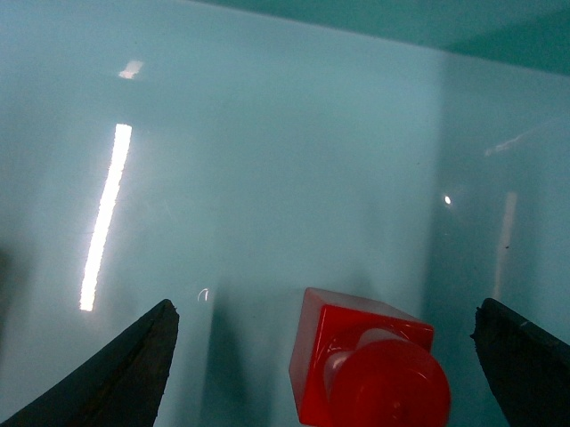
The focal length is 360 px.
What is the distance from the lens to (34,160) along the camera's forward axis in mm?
121

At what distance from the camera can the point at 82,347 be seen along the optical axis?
11.9cm

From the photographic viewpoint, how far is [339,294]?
12.0cm

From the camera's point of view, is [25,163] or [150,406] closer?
[150,406]

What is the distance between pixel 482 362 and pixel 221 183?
0.313ft

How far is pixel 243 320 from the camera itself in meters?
0.122

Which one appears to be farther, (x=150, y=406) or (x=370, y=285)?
(x=370, y=285)

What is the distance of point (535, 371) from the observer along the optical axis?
78 mm

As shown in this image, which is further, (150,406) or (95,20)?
(95,20)

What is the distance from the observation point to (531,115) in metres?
0.136

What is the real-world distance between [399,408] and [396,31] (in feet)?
0.399

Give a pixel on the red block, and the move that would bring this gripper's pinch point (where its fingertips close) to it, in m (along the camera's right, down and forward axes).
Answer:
(370, 374), offset (0.007, 0.008, -0.029)

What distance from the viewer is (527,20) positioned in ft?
0.380

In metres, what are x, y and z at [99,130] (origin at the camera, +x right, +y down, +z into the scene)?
(-0.065, -0.032, 0.123)

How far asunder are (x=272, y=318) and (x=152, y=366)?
47 millimetres

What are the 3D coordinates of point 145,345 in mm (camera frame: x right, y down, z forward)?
(-32, 27, 79)

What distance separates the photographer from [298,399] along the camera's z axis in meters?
0.093

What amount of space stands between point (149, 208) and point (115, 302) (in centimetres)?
3.3
